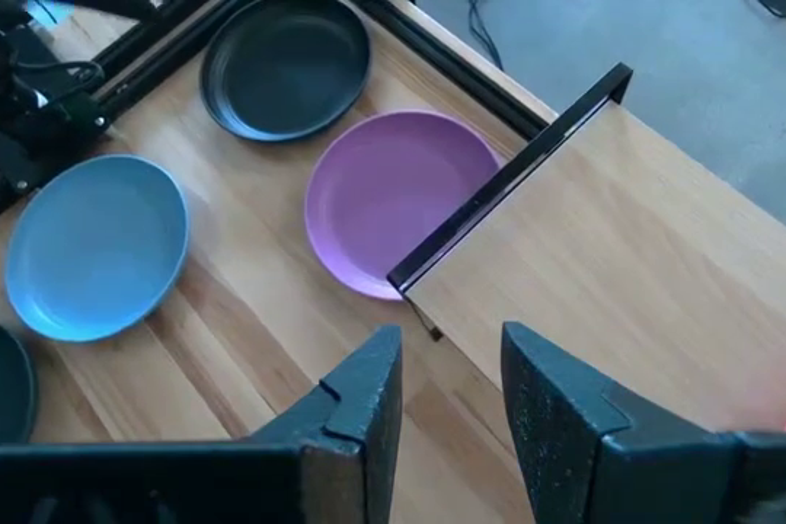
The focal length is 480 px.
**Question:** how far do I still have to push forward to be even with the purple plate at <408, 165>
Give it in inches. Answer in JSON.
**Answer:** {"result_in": 15.8}

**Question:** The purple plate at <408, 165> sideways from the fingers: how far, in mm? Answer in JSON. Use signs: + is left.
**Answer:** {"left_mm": 14}

